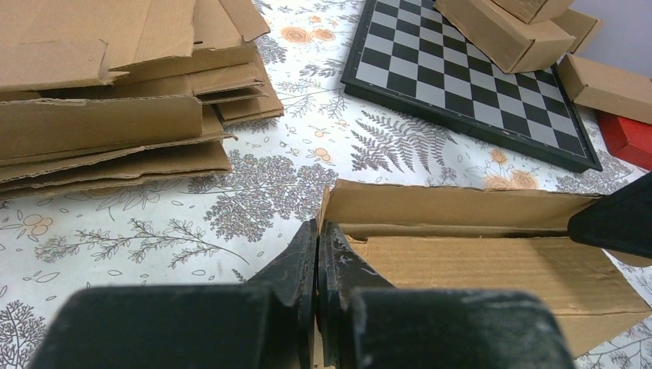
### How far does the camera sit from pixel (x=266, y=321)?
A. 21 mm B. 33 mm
B. 33 mm

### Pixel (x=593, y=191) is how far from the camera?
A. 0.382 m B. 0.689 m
A. 0.382 m

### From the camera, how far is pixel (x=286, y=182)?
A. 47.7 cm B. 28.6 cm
B. 28.6 cm

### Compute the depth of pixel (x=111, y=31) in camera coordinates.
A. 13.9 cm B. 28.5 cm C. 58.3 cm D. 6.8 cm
B. 28.5 cm

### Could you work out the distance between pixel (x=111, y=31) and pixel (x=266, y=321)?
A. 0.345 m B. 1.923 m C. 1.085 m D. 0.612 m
A. 0.345 m

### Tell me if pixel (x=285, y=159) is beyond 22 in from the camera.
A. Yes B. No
B. No

